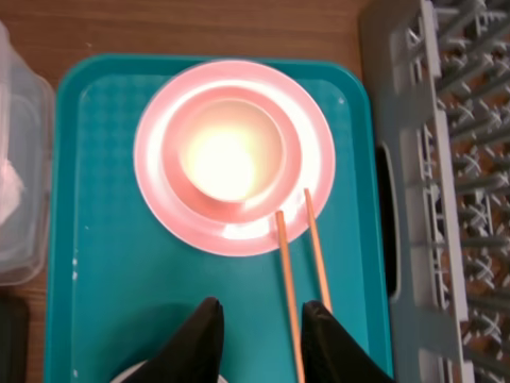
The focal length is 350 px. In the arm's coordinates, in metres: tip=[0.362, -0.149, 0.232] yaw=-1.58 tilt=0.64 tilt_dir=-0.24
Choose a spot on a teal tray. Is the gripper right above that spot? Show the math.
Teal tray: at (131, 278)
Where the gripper would land: (220, 268)
Gap right in the picture ≈ -0.081 m
Gap up in the picture ≈ -0.010 m
Picture right, in the arm's axes = (cos(yaw), sin(yaw)) = (cos(-1.58), sin(-1.58)) = (-0.009, -1.000)
Picture up, in the arm's axes = (-sin(yaw), cos(yaw)) = (1.000, -0.009)
Move = gap right · picture right + gap up · picture up = -0.081 · (-0.009, -1.000) + (-0.010) · (1.000, -0.009) = (-0.009, 0.081) m
New position = tip + move = (0.362, -0.149) + (-0.009, 0.081) = (0.353, -0.068) m
Length of the move = √((-0.009)² + 0.081²) = 0.081 m
Lined up (within 0.02 m)? 0.081 ≥ 0.02, so no
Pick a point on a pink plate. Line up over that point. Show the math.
Pink plate: at (237, 234)
Where the gripper would land: (220, 268)
Gap right in the picture ≈ 0.013 m
Gap up in the picture ≈ 0.030 m
Picture right, in the arm's axes = (cos(yaw), sin(yaw)) = (cos(-1.58), sin(-1.58)) = (-0.009, -1.000)
Picture up, in the arm's axes = (-sin(yaw), cos(yaw)) = (1.000, -0.009)
Move = gap right · picture right + gap up · picture up = 0.013 · (-0.009, -1.000) + 0.030 · (1.000, -0.009) = (0.030, -0.013) m
New position = tip + move = (0.362, -0.149) + (0.030, -0.013) = (0.392, -0.162) m
Length of the move = √(0.030² + (-0.013)²) = 0.033 m
Lined up before moving (within 0.02 m)? 0.033 ≥ 0.02, so no
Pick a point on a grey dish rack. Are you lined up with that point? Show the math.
Grey dish rack: at (482, 72)
Where the gripper would land: (220, 268)
Gap right in the picture ≈ 0.280 m
Gap up in the picture ≈ 0.211 m
Picture right, in the arm's axes = (cos(yaw), sin(yaw)) = (cos(-1.58), sin(-1.58)) = (-0.009, -1.000)
Picture up, in the arm's axes = (-sin(yaw), cos(yaw)) = (1.000, -0.009)
Move = gap right · picture right + gap up · picture up = 0.280 · (-0.009, -1.000) + 0.211 · (1.000, -0.009) = (0.208, -0.282) m
New position = tip + move = (0.362, -0.149) + (0.208, -0.282) = (0.570, -0.431) m
Length of the move = √(0.208² + (-0.282)²) = 0.350 m
Lined up (within 0.02 m)? 0.350 ≥ 0.02, so no
